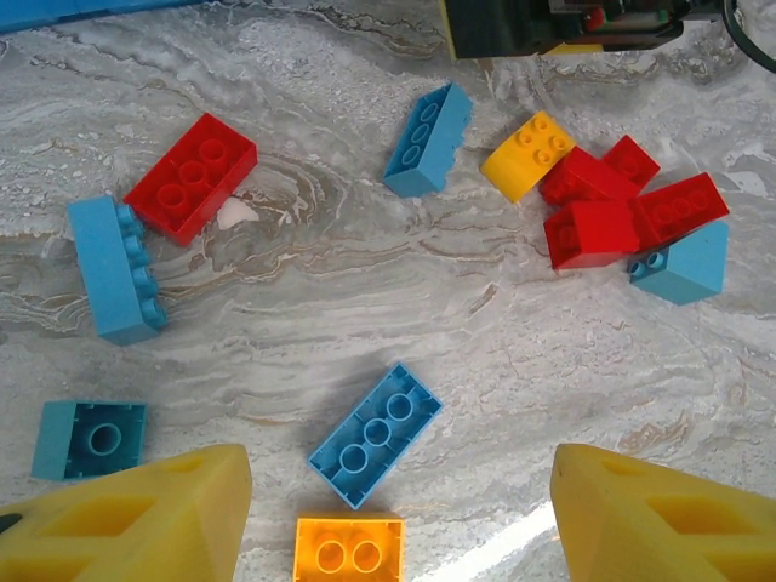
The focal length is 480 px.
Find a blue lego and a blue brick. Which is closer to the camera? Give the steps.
Blue lego: pixel (367, 443), depth ≈ 22.9 cm
Blue brick: pixel (127, 314), depth ≈ 20.6 cm
Compare the depths: 20.6 < 22.9
Closer: blue brick
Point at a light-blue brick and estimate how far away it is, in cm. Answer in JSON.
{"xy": [683, 273], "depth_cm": 27.5}
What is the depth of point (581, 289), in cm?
29.4
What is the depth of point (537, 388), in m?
0.271
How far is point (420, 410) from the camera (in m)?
0.239
